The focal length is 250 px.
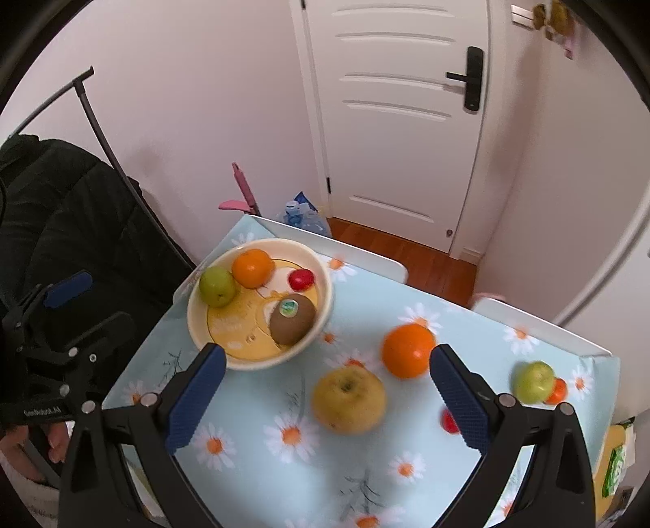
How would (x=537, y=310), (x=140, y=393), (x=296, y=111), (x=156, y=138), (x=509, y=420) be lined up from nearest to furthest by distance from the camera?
(x=509, y=420) → (x=140, y=393) → (x=537, y=310) → (x=156, y=138) → (x=296, y=111)

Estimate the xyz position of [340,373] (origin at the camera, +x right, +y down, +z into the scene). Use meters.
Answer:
(0.014, 0.090, 0.220)

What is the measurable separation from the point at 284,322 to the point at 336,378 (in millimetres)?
90

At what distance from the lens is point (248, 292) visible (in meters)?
0.35

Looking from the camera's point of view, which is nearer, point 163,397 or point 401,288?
point 163,397

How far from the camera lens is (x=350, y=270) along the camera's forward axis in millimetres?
354

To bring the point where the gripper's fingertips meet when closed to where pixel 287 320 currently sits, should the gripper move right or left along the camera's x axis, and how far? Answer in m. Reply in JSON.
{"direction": "left", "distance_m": 0.044}

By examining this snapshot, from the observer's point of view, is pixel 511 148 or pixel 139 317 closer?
pixel 139 317

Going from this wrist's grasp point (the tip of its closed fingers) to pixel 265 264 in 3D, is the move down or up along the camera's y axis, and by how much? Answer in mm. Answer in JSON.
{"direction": "up", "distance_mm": 53}

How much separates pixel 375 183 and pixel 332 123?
1.274 feet

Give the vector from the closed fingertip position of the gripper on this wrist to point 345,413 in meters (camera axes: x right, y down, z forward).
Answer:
(0.016, 0.081, 0.062)

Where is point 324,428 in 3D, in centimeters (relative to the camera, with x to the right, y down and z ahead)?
(-0.1, 16.2, 23.2)

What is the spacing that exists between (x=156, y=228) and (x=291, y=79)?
88.6 centimetres

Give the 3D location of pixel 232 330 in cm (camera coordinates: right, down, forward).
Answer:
(-12.4, 7.1, 31.1)

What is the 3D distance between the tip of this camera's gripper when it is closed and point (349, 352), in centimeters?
16.6

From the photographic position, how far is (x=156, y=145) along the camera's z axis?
53.0 cm

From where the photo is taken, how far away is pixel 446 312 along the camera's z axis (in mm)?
295

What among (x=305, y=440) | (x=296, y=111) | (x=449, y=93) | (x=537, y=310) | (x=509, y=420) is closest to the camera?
(x=509, y=420)

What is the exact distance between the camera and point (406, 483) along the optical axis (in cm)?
18.1

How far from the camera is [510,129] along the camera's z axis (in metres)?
0.63

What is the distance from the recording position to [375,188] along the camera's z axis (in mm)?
1245

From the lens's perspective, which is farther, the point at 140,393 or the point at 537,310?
the point at 537,310

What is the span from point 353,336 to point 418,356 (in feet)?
0.30

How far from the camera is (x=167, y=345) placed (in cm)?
31.0

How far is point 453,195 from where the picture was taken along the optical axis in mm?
1018

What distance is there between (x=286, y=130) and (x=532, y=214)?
1.03 metres

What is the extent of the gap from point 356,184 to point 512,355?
3.966 ft
